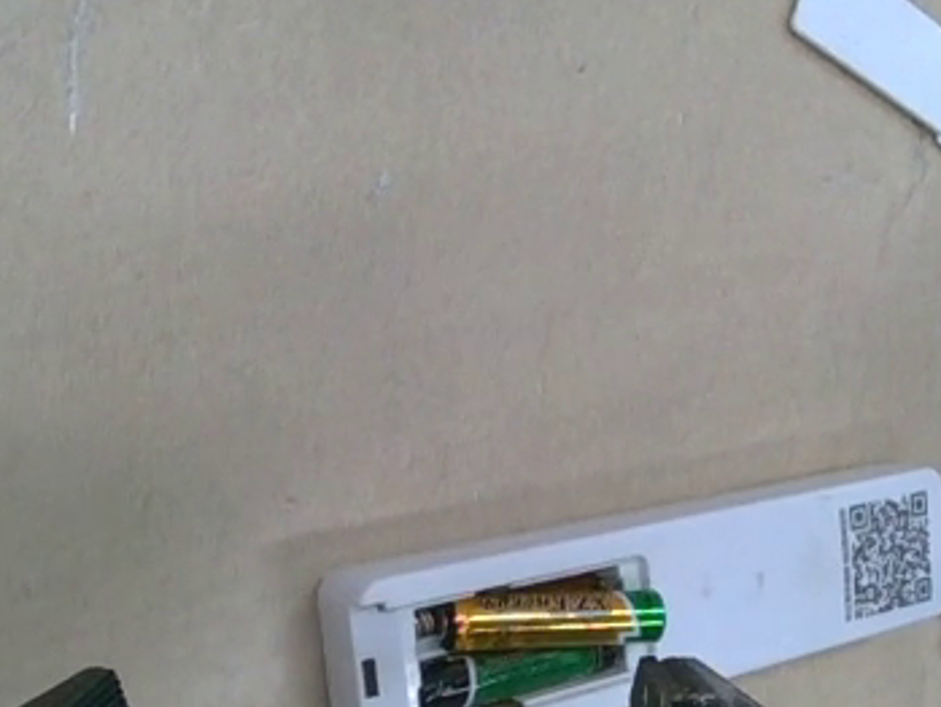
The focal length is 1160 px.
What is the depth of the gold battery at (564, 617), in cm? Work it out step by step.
True span ≈ 4.8 cm
Edge pixels: (416, 625), (664, 613)
Span in pixels = sqrt((664 - 416)^2 + (625 - 613)^2) = 248 px
Depth = focal length * true span / span in pixels = 1160 * 4.8 / 248 = 22.5 cm
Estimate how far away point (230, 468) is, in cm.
20.6
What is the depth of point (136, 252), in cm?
19.6
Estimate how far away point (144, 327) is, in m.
0.197
